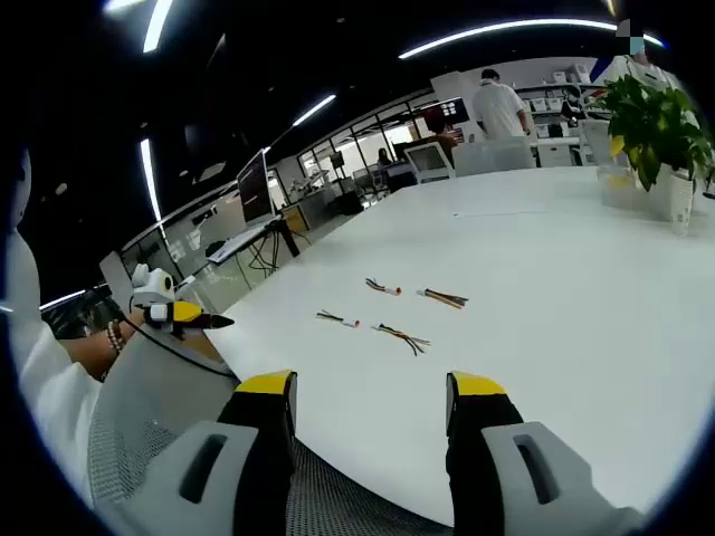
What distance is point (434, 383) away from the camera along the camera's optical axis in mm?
205

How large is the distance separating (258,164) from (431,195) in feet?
2.204

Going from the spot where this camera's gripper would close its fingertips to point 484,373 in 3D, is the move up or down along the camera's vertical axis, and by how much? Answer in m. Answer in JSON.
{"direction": "down", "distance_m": 0.041}

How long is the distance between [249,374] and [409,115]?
6.148m

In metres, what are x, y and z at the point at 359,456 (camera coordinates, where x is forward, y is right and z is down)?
(0.160, -0.006, 0.160)

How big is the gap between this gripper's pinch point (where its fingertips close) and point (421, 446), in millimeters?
97

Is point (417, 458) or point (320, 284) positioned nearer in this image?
point (417, 458)

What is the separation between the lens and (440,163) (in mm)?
2172

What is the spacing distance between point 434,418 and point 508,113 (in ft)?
8.665

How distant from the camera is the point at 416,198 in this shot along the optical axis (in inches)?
37.25

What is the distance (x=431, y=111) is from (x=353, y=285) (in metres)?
3.396

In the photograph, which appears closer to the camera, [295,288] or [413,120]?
[295,288]

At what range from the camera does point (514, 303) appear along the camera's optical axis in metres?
0.249

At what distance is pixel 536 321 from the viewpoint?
210 mm

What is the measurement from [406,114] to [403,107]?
0.195 meters

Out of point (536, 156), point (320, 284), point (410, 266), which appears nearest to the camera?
point (410, 266)

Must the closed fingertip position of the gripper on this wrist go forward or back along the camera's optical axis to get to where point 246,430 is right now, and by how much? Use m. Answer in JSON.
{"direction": "back", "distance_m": 0.071}

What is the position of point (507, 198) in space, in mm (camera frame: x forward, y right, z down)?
(580, 414, -218)

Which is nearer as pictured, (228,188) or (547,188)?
(547,188)

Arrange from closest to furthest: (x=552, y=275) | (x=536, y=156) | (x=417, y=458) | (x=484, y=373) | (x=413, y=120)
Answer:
1. (x=417, y=458)
2. (x=484, y=373)
3. (x=552, y=275)
4. (x=536, y=156)
5. (x=413, y=120)

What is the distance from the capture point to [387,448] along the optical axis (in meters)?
0.160

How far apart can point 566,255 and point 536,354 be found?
0.672ft

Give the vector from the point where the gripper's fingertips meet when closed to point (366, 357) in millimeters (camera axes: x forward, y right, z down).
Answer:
(142, -11, 47)

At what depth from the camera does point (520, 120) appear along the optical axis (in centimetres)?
167.1

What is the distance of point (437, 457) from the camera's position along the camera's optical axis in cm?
13.8

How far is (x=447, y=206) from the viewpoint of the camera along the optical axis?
691mm

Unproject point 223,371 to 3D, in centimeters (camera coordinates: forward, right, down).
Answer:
(32.7, -24.5, 17.0)
